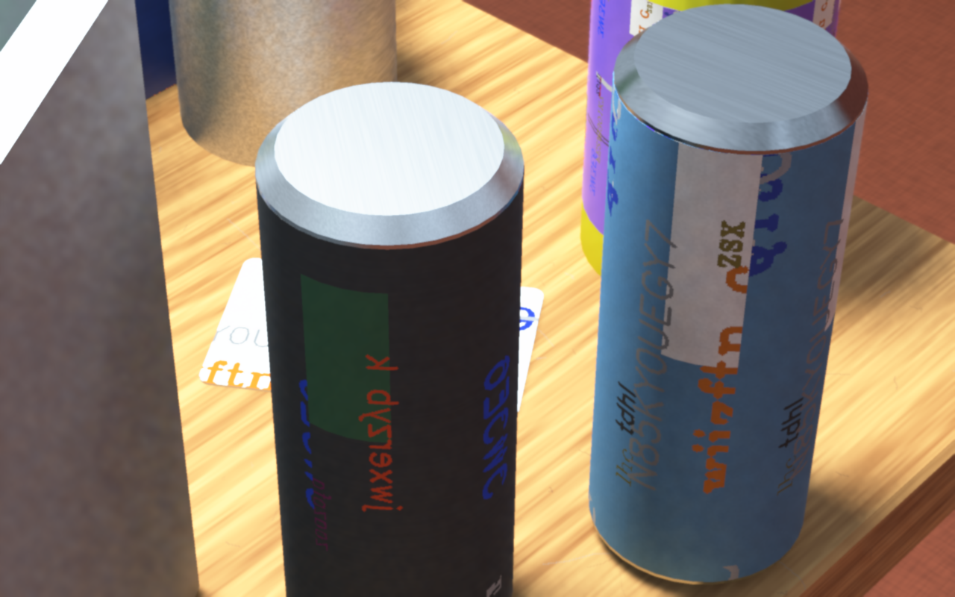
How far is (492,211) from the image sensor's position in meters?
0.399

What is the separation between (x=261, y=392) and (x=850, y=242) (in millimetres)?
178

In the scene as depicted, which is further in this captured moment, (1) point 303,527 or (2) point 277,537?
(2) point 277,537

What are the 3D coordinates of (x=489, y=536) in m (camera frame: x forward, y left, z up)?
(0.455, -0.003, -0.052)

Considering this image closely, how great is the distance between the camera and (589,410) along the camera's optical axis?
0.549m

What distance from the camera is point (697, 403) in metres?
0.460

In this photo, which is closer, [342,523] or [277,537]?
[342,523]

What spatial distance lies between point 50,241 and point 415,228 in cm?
6.8

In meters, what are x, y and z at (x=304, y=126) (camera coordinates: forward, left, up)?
(0.415, 0.034, 0.034)

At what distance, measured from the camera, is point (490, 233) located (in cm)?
40.1

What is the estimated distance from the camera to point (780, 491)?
0.484m

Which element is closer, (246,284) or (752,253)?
(752,253)

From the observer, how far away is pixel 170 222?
611mm

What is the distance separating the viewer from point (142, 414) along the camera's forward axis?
43.7 cm

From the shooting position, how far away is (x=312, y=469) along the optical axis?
437mm

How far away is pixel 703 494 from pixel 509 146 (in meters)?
0.109

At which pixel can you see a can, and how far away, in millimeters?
(393, 341), 407 millimeters

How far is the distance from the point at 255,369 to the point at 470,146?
0.551 feet
